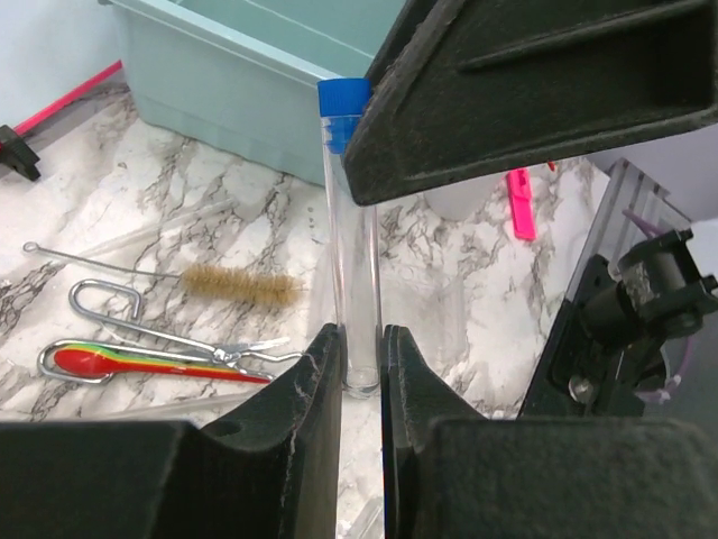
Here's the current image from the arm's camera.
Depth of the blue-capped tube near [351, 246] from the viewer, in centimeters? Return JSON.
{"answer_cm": 12.0}

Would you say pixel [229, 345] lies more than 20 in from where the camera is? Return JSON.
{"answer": false}

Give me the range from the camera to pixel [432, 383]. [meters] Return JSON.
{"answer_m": 0.095}

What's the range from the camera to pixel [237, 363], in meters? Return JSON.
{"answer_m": 0.378}

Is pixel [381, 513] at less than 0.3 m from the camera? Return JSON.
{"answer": false}

